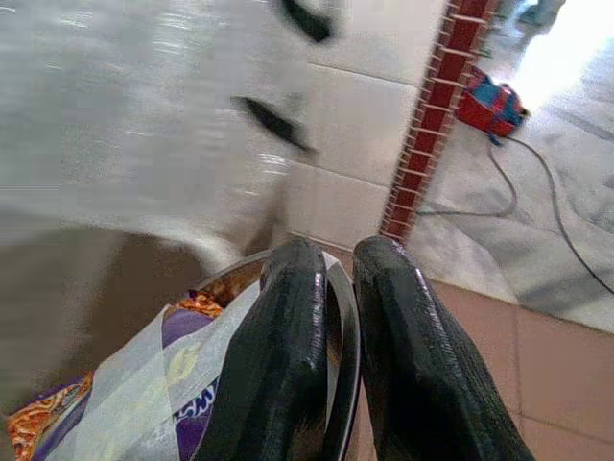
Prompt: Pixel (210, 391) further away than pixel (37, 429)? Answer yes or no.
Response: no

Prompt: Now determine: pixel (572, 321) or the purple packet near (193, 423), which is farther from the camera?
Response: pixel (572, 321)

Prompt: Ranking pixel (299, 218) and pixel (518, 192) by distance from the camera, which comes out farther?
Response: pixel (518, 192)

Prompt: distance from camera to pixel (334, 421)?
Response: around 7.1 cm

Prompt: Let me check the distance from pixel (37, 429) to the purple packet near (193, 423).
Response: around 9.5 cm

